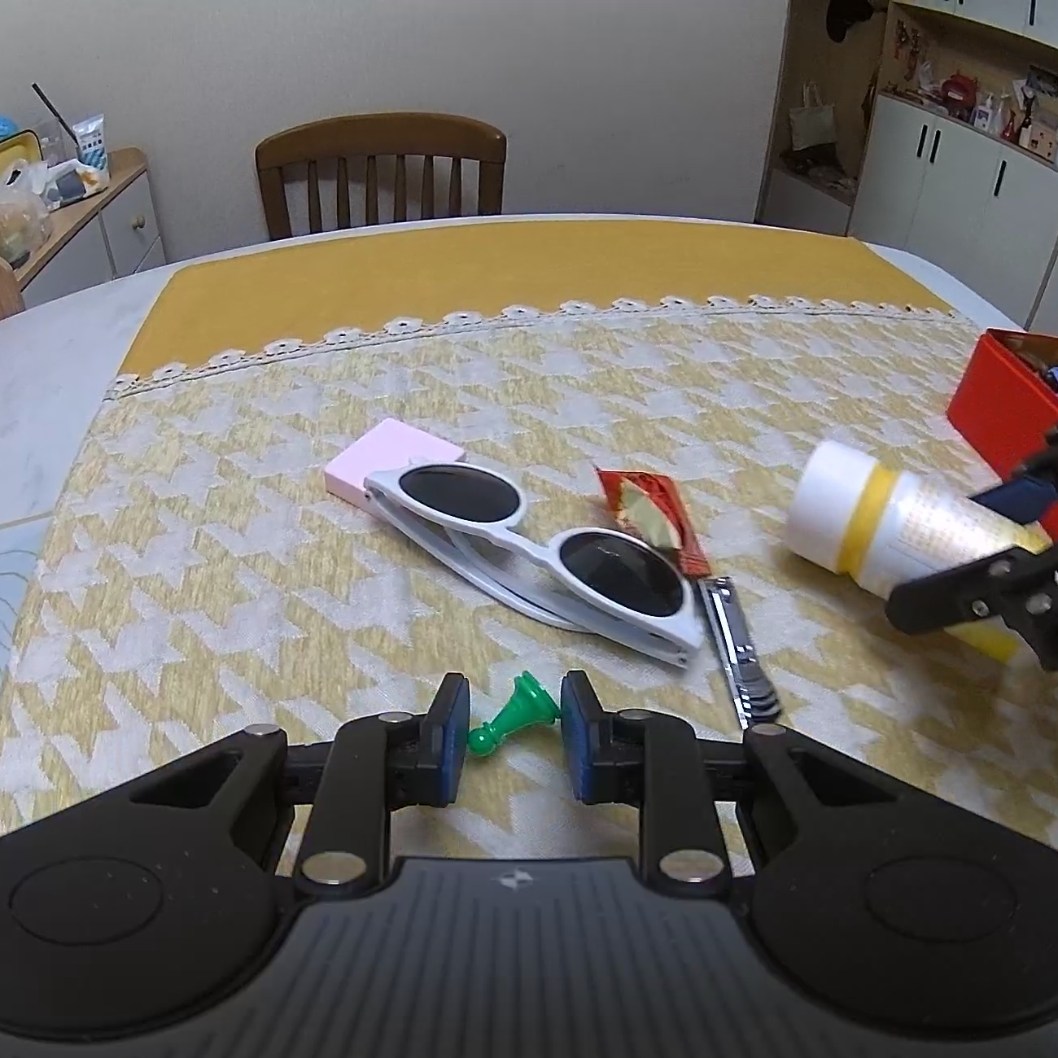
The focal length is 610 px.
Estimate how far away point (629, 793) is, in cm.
9.6
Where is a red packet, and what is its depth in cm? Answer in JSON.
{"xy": [650, 513], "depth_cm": 20.4}
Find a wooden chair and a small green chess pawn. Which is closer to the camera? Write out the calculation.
Wooden chair: at (382, 137), depth ≈ 84.1 cm
Small green chess pawn: at (515, 713), depth ≈ 16.3 cm
Depths: 16.3 < 84.1
Answer: small green chess pawn
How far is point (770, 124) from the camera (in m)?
1.045
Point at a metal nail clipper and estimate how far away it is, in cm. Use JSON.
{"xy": [740, 652], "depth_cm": 18.9}
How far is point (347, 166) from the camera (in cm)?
89.9
